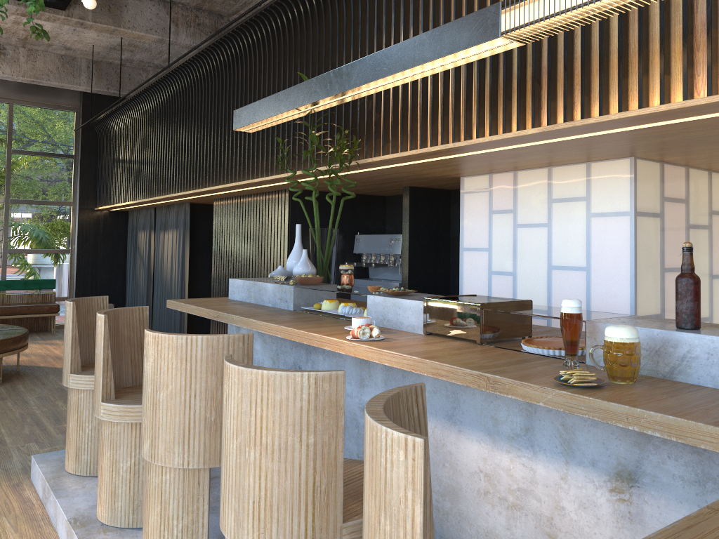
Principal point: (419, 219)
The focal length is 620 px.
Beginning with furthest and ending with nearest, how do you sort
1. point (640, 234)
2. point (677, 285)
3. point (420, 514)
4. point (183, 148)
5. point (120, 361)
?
point (183, 148), point (640, 234), point (120, 361), point (677, 285), point (420, 514)

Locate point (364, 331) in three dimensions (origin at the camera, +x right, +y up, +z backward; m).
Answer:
(-0.23, -0.48, -2.66)

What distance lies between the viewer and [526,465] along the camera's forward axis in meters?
2.35

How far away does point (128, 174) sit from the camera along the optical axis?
30.5 ft

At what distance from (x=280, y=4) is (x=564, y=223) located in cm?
303

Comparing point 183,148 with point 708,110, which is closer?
point 708,110

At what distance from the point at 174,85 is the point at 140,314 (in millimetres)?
5006

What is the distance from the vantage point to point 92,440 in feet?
11.5

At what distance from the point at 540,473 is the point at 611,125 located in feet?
5.13

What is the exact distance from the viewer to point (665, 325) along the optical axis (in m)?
2.05

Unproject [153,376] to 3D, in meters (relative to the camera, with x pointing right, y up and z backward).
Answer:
(-0.99, -0.59, -2.33)

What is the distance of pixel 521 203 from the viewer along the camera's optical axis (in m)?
4.58

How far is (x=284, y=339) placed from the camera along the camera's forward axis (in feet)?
12.9

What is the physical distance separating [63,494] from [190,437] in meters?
1.54

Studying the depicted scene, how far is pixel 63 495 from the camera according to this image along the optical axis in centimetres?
322

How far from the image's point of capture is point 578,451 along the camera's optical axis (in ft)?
7.13

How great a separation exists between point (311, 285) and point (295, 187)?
2514mm

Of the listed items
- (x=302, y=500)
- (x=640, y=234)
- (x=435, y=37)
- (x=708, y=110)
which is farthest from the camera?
(x=640, y=234)

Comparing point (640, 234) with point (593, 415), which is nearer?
point (593, 415)

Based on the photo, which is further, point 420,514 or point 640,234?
point 640,234

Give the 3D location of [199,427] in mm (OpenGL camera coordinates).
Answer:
(-799, -755, -2268)

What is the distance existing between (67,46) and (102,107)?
4.99 feet

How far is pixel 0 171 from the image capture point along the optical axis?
33.1ft
